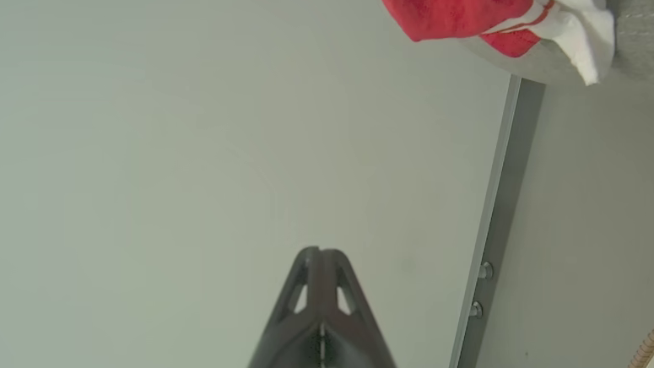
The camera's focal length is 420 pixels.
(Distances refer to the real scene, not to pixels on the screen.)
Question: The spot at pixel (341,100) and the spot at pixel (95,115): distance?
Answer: 39.0 centimetres

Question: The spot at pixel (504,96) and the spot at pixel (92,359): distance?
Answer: 94.8 centimetres

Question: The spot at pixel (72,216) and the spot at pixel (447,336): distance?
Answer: 81.1 centimetres

